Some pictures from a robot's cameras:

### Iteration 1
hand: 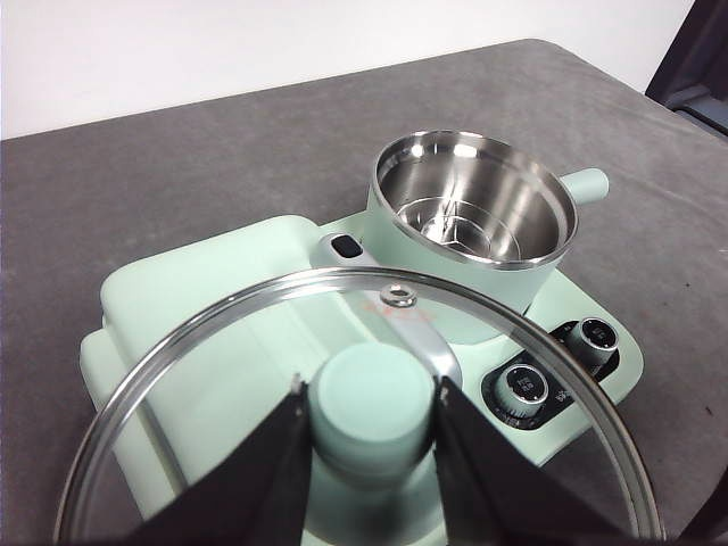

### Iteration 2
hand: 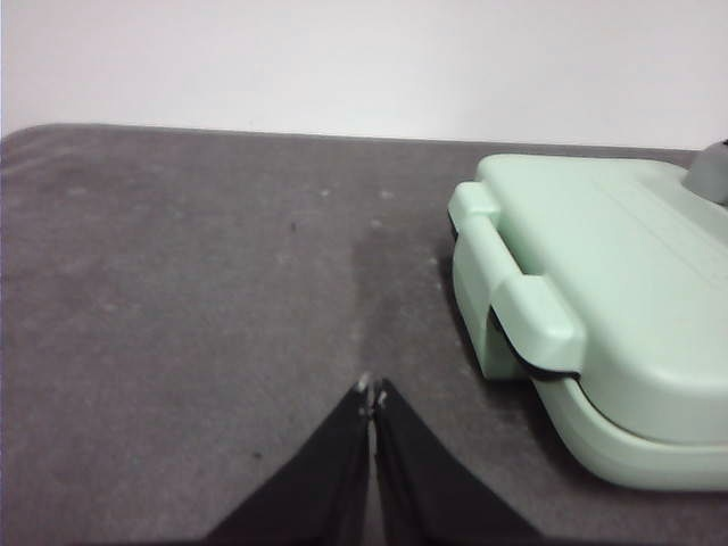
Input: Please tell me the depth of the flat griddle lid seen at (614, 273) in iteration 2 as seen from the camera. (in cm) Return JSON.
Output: {"result_cm": 25.1}
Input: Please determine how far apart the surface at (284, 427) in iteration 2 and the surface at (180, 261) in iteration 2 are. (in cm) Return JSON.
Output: {"result_cm": 18.9}
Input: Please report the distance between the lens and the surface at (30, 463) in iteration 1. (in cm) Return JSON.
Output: {"result_cm": 33.9}
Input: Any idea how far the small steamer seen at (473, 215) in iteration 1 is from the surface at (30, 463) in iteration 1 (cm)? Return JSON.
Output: {"result_cm": 37.6}
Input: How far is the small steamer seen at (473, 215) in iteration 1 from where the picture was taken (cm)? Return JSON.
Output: {"result_cm": 45.1}
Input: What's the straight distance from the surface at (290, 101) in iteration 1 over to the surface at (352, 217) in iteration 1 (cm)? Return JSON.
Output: {"result_cm": 30.1}
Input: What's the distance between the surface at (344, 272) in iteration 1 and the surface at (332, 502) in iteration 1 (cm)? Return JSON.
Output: {"result_cm": 10.5}
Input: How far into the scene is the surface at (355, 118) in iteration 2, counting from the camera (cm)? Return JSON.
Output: {"result_cm": 68.9}
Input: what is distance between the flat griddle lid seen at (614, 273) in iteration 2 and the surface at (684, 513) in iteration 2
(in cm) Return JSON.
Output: {"result_cm": 11.5}
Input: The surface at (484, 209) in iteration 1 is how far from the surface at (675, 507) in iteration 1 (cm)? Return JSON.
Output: {"result_cm": 27.5}
